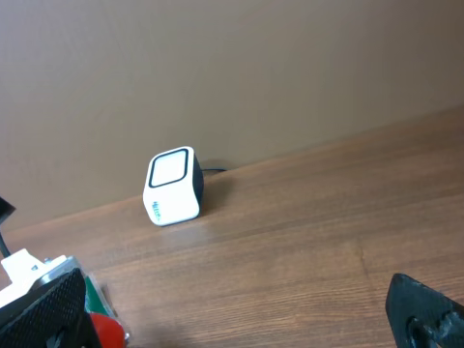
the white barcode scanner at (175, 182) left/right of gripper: left
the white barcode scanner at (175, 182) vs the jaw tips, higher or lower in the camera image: higher
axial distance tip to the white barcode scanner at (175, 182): 0.384 m
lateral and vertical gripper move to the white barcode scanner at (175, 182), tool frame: 0.101 m to the left and 0.154 m down
